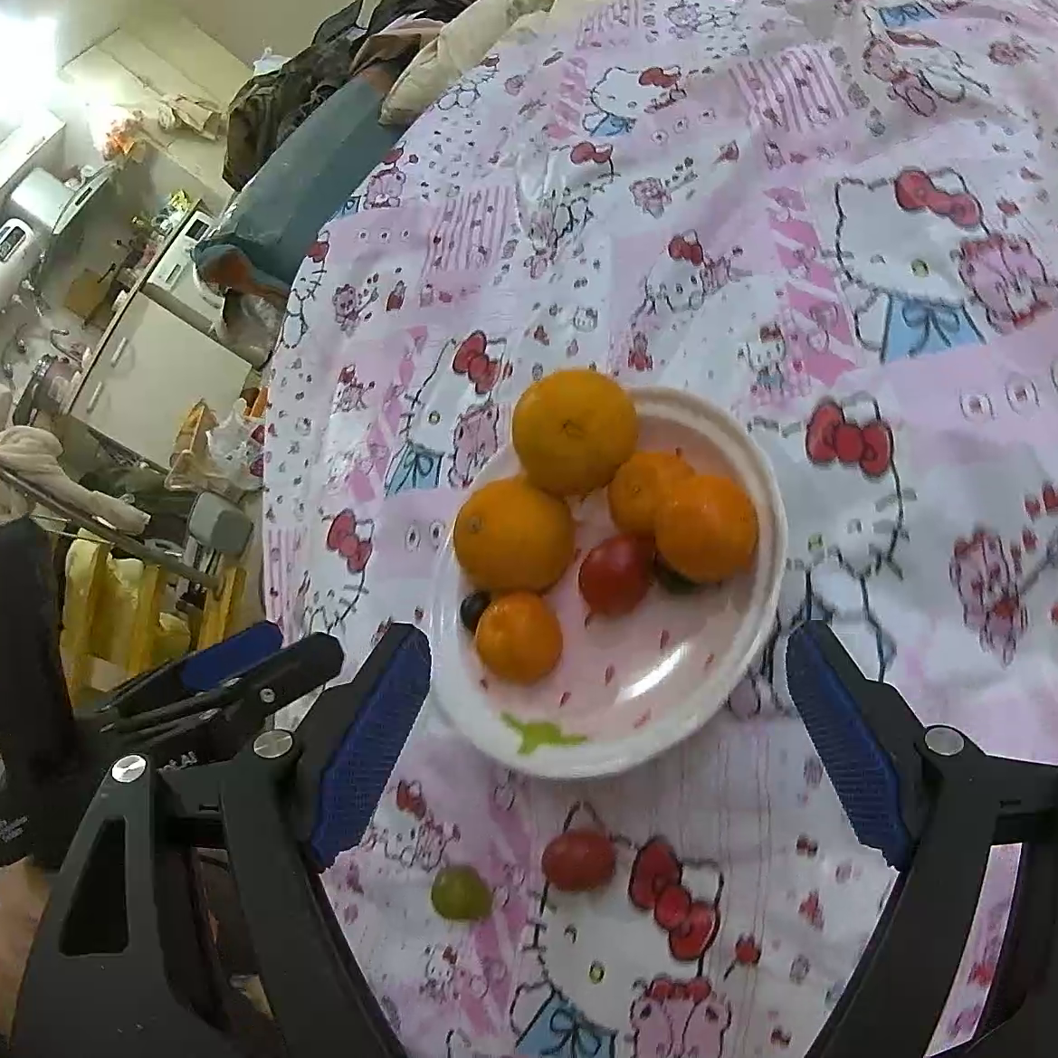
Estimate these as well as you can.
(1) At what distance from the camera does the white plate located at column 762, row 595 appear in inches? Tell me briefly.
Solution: The depth is 8.2 inches.
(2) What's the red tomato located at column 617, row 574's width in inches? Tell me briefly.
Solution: About 1.3 inches.
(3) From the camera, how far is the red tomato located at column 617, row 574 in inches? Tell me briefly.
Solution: That's 9.7 inches.
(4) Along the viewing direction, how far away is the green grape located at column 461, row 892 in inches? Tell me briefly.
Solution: I'd say 8.4 inches.
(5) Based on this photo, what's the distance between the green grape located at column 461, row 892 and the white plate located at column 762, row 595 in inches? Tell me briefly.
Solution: Approximately 8.1 inches.
